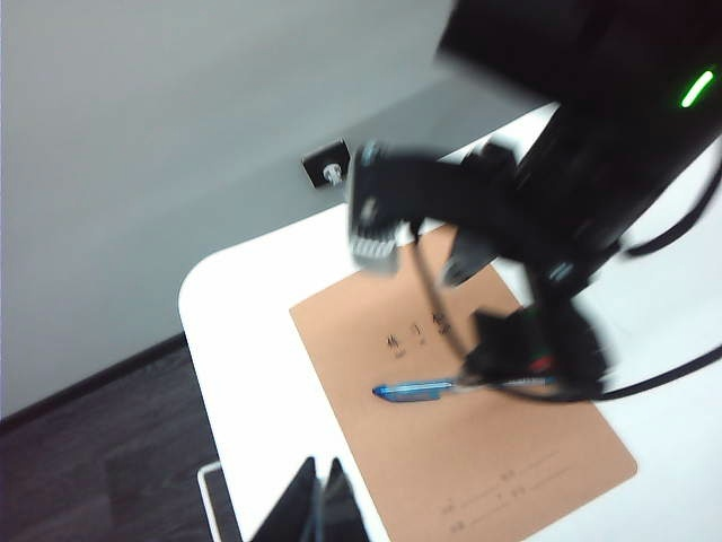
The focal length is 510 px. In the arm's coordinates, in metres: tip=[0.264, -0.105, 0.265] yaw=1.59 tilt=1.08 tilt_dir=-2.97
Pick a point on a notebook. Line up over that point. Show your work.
Notebook: at (496, 452)
Spot straight below the gripper: below the image
Gap right in the image ~ 0.020 m
Gap up in the image ~ 0.071 m
Image right, in the arm's axes = (cos(yaw), sin(yaw)) = (cos(1.59), sin(1.59)) = (-0.019, 1.000)
Image up, in the arm's axes = (-sin(yaw), cos(yaw)) = (-1.000, -0.019)
Move = gap right * image right + gap up * image up = 0.020 * (-0.019, 1.000) + 0.071 * (-1.000, -0.019) = (-0.071, 0.019) m
New position = tip + move = (0.264, -0.105) + (-0.071, 0.019) = (0.193, -0.086) m
Distance to move = sqrt((-0.071)**2 + 0.019**2) = 0.073 m
Already lined up (within 0.02 m)? 0.073 >= 0.02, so no
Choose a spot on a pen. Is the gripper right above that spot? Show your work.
Pen: at (423, 390)
Spot straight below the gripper: below the image
Gap right in the image ~ -0.032 m
Gap up in the image ~ 0.118 m
Image right, in the arm's axes = (cos(yaw), sin(yaw)) = (cos(1.59), sin(1.59)) = (-0.019, 1.000)
Image up, in the arm's axes = (-sin(yaw), cos(yaw)) = (-1.000, -0.019)
Move = gap right * image right + gap up * image up = -0.032 * (-0.019, 1.000) + 0.118 * (-1.000, -0.019) = (-0.117, -0.034) m
New position = tip + move = (0.264, -0.105) + (-0.117, -0.034) = (0.147, -0.139) m
Distance to move = sqrt((-0.117)**2 + (-0.034)**2) = 0.122 m
Lined up (within 0.02 m)? 0.122 >= 0.02, so no
